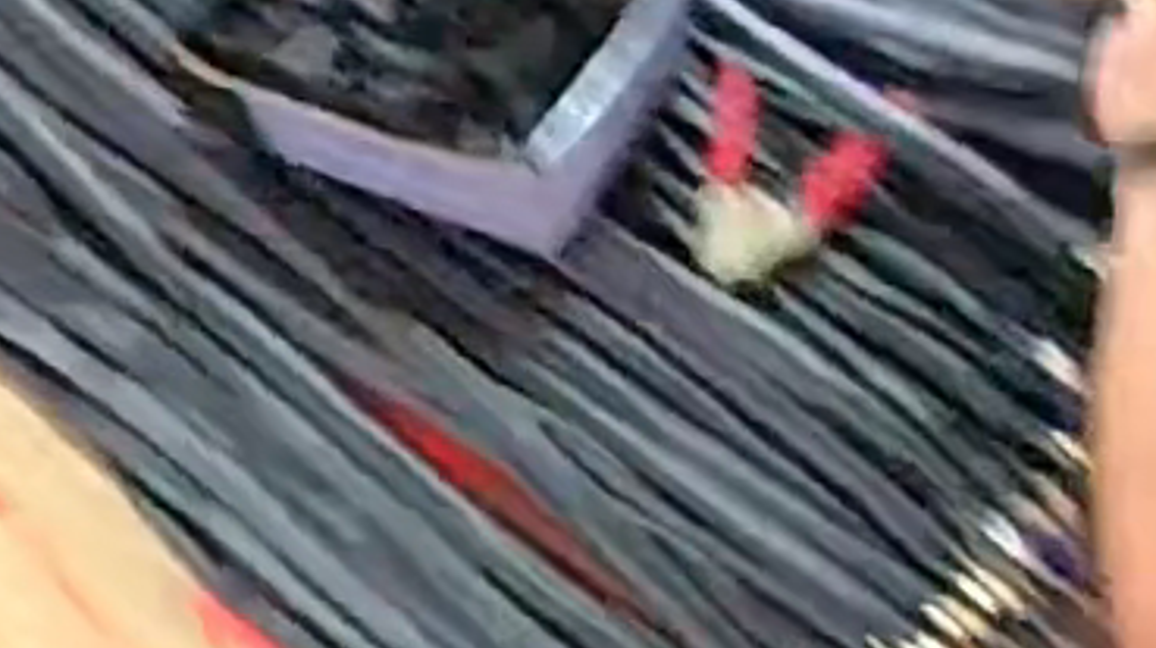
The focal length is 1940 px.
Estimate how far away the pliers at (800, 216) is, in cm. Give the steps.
Edge pixels: (834, 134), (749, 291)
Physical size across the line of sight ≈ 10.2 cm
Size in the image = √((834 - 749)² + (291 - 134)²) = 179 px
Depth = focal length · physical size / size in the image = 1940 · 10.2 / 179 = 110.5 cm
